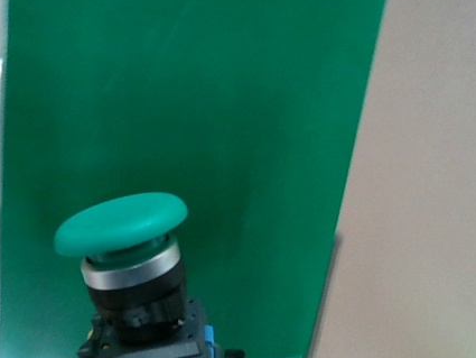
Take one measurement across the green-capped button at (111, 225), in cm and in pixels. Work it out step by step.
True size ≈ 3.8 cm
Edges: (54, 240), (184, 207)
Size in pixels = √((184 − 54)² + (240 − 207)²) = 134 px
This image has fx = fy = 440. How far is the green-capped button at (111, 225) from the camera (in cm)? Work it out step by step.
Distance = focal length × true size / size in pixels = 440 × 3.8 / 134 = 12.5 cm
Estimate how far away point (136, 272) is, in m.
0.116
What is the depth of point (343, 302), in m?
0.312
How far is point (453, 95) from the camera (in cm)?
29.1
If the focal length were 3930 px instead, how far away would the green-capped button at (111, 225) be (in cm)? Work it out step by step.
Distance = focal length × true size / size in pixels = 3930 × 3.8 / 134 = 111.4 cm
